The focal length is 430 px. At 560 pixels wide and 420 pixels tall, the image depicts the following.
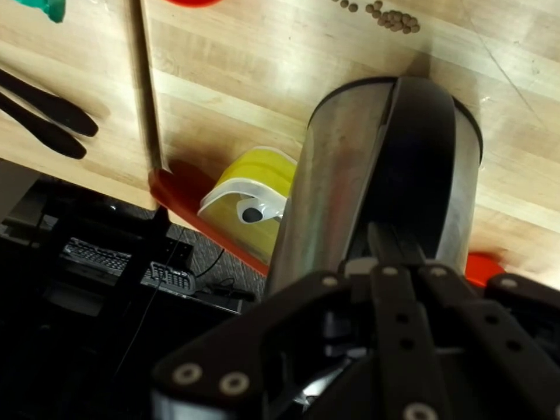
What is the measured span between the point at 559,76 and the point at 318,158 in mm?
175

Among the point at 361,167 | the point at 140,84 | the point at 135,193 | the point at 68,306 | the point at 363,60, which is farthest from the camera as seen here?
the point at 68,306

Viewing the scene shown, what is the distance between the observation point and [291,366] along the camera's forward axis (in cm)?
10.9

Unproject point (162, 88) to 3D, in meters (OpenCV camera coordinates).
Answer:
(-0.112, -0.117, 0.423)

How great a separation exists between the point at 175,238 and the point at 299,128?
1425 mm

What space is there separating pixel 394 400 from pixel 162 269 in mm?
1635

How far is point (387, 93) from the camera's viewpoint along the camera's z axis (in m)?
0.311

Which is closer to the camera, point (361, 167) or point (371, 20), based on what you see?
point (361, 167)

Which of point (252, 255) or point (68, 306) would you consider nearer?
point (252, 255)

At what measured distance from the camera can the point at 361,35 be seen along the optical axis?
1.004ft

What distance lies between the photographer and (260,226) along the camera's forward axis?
50.2cm

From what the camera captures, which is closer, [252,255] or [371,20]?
[371,20]

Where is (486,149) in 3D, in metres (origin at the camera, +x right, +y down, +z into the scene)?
(0.176, -0.052, 0.352)

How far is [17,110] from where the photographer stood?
506 millimetres

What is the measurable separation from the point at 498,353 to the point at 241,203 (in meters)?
0.409

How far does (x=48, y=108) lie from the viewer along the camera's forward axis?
0.486m

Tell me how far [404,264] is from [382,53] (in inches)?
8.93

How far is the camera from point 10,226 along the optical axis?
2.077 m

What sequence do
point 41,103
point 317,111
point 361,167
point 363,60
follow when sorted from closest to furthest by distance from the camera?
point 361,167
point 363,60
point 317,111
point 41,103

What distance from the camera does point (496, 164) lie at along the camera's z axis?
14.23 inches

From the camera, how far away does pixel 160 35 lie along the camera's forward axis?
37.0 cm

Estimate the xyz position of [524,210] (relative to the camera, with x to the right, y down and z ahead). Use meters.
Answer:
(0.236, 0.001, 0.396)

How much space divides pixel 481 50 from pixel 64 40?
14.30 inches
